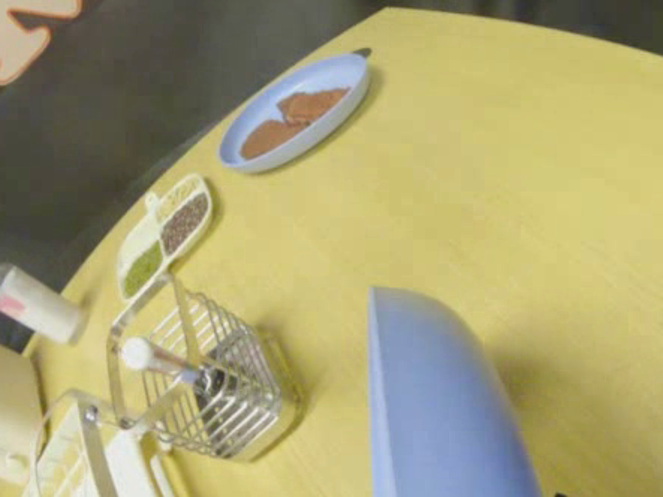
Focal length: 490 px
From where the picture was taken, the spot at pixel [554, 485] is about 20.1 centimeters away.
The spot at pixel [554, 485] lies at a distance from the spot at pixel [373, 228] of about 27.3 centimeters.
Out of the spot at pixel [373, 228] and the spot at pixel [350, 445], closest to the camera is the spot at pixel [350, 445].
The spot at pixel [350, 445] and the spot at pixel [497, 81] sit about 41.9 centimeters from each other.
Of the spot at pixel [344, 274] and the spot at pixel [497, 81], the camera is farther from the spot at pixel [497, 81].
